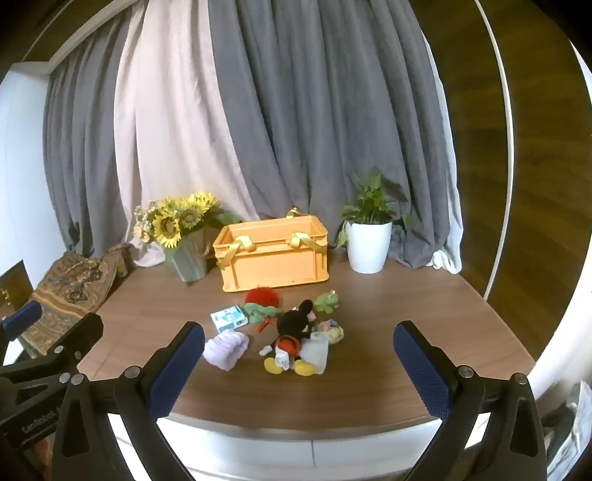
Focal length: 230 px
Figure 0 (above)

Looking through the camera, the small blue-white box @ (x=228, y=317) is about 46.5 centimeters away.
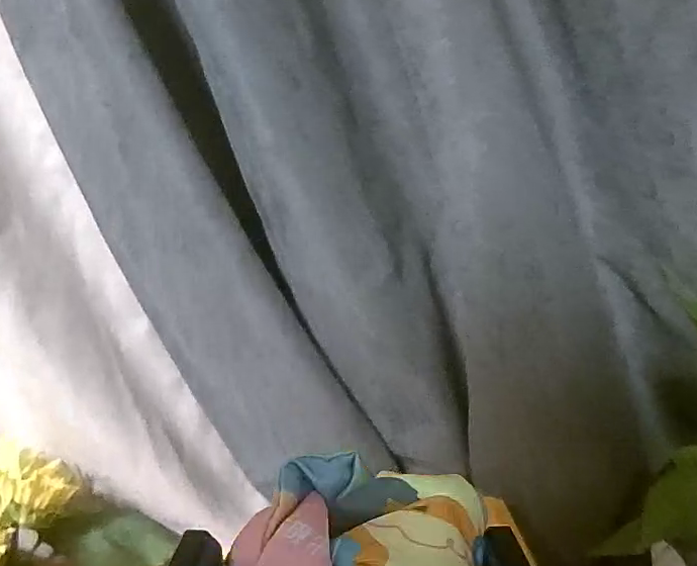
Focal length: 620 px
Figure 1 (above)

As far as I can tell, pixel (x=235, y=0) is 36.2 centimeters from the camera.
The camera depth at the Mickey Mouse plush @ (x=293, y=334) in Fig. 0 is 38.9 centimeters.
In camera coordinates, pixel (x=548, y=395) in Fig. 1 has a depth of 36.3 centimeters.
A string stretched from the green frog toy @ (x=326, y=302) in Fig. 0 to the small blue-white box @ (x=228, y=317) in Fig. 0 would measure 21.8 centimeters.
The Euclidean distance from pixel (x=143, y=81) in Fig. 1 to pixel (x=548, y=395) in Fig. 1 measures 31.7 centimeters.
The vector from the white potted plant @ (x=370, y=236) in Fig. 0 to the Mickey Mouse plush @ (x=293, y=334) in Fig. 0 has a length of 34.0 centimeters.
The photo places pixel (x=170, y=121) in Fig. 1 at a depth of 37.0 centimeters.
